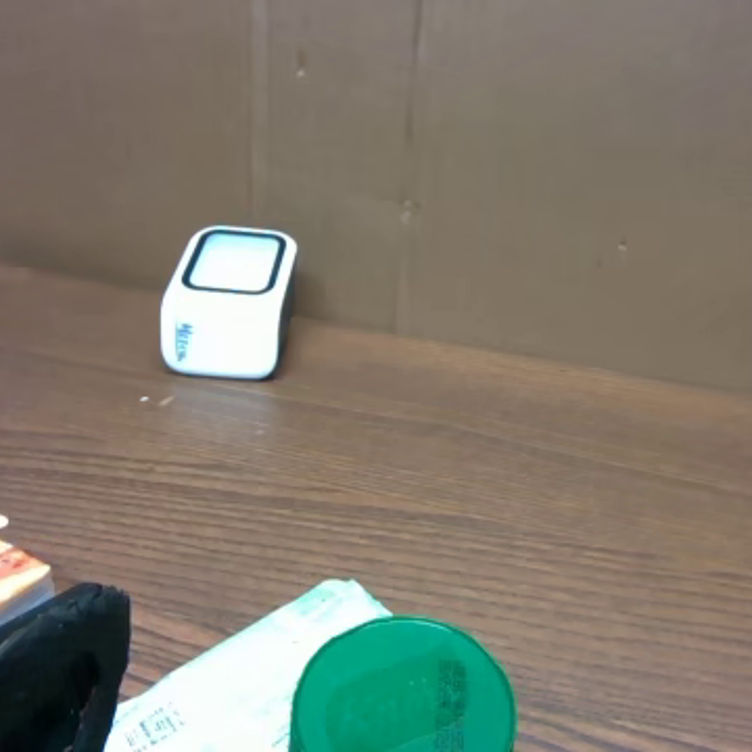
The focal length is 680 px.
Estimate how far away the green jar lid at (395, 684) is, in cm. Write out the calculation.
Actual size ≈ 6.3 cm
Edge pixels: (299, 684), (508, 684)
Apparent size = 508 - 299 = 209 px
Distance from the camera = focal length * actual size / apparent size = 680 * 6.3 / 209 = 20.5 cm
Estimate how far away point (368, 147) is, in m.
0.594
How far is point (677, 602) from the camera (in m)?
0.365
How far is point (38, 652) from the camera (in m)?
0.076
